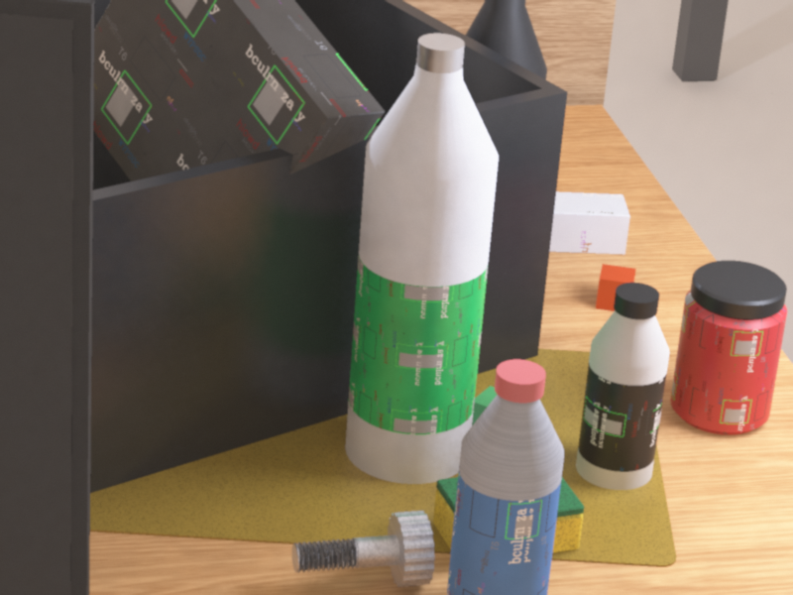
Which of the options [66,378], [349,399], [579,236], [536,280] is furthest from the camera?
[579,236]

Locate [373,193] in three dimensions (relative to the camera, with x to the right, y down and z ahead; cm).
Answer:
(-1.5, -6.8, 151.6)

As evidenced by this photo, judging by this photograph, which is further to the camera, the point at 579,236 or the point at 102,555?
the point at 579,236

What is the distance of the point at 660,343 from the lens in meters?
1.572

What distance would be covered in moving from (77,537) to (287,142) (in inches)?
14.47

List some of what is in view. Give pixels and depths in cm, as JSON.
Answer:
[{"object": "bottle", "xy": [623, 393], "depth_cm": 157.2}, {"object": "box", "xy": [221, 85], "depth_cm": 157.5}]

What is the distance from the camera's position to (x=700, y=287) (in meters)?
1.652

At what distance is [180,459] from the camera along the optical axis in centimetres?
159.5

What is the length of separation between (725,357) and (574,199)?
1.073ft

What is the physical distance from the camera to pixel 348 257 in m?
1.608

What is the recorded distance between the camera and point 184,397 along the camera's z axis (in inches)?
61.92

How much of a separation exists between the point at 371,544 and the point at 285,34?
0.353 m

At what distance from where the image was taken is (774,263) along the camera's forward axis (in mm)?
3314

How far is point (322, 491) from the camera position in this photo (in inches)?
62.24

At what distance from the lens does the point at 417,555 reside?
1.464 m

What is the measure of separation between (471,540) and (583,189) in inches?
27.10

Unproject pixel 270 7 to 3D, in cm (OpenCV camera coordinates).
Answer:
(-8.7, -19.9, 157.5)

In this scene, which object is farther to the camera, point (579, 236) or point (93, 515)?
point (579, 236)
